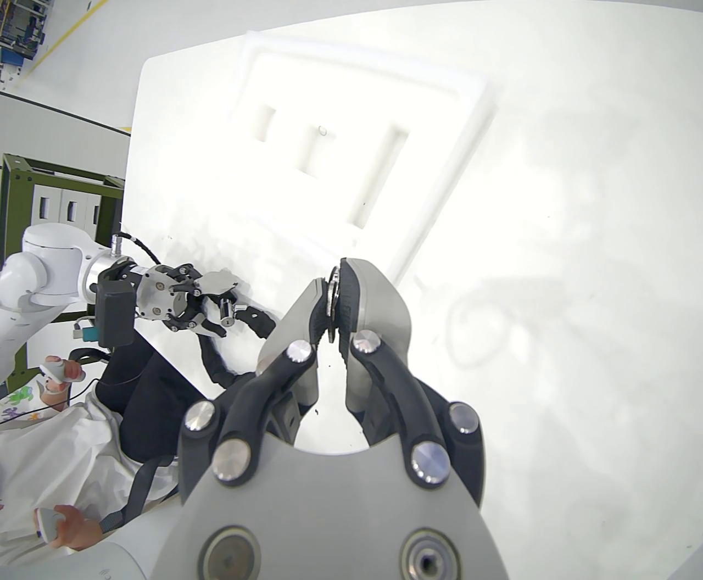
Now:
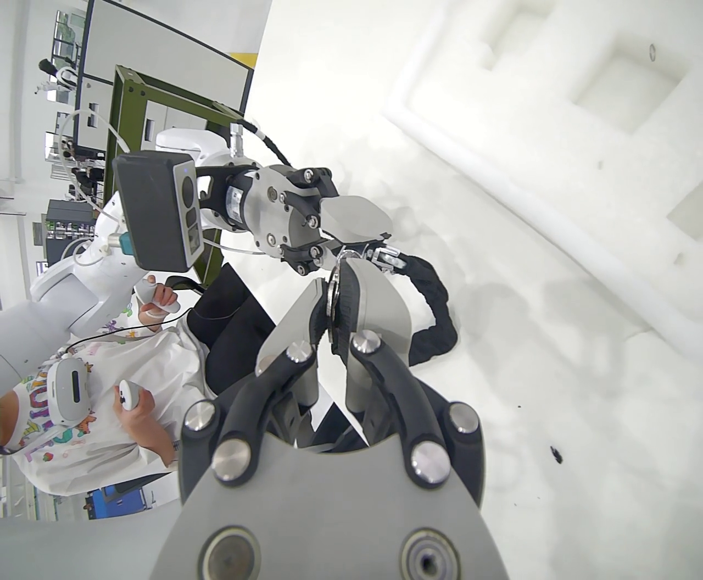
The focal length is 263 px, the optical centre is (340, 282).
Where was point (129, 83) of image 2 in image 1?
[16, 172]
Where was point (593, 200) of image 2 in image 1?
[315, 220]
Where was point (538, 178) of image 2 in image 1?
[290, 213]
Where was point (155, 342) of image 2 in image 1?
[60, 419]
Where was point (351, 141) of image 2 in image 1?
[203, 204]
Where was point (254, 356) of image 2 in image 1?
[166, 409]
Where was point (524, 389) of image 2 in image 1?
[332, 350]
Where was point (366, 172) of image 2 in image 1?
[216, 224]
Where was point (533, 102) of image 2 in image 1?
[281, 171]
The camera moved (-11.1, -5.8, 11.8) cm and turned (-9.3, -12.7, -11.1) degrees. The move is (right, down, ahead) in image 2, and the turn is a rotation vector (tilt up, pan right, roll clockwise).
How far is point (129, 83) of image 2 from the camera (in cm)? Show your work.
In image 1: (16, 172)
Lens distortion: too large to triangulate
Depth ≈ 60.5 cm
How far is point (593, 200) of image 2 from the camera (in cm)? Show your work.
In image 1: (315, 220)
Lens distortion: too large to triangulate
Depth ≈ 15.5 cm
